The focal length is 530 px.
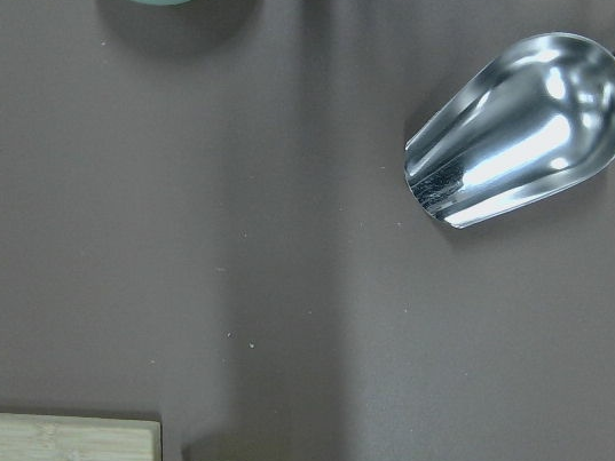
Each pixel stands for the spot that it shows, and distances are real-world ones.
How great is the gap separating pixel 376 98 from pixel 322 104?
0.040m

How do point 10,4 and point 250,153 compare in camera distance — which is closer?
point 250,153

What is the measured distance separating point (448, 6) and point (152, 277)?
30.0 centimetres

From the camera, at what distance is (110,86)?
1.372ft

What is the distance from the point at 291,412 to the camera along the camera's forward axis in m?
0.399

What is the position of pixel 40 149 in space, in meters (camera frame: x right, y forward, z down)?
(-0.213, 0.428, -0.065)

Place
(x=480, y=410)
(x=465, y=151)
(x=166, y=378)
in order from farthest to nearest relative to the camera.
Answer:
(x=166, y=378), (x=480, y=410), (x=465, y=151)

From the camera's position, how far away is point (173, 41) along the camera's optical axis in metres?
0.410

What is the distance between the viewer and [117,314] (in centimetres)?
41.9

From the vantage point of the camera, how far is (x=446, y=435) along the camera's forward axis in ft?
1.250

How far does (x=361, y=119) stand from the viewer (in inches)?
15.26

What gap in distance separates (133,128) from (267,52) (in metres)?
0.120

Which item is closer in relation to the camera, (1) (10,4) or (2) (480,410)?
(2) (480,410)

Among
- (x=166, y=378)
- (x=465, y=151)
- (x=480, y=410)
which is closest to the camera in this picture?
(x=465, y=151)

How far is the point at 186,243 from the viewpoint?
410 mm

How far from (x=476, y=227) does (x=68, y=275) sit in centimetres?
31.7

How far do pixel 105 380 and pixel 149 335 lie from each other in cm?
5.1

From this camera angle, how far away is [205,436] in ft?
1.343

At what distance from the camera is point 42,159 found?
42.8 centimetres

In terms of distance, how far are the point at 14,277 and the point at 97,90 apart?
16.4 cm

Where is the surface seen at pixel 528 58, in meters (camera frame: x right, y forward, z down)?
(0.144, 0.339, -0.112)

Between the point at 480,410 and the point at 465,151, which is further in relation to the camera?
the point at 480,410

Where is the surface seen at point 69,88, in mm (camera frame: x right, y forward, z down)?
(-189, 424, -113)
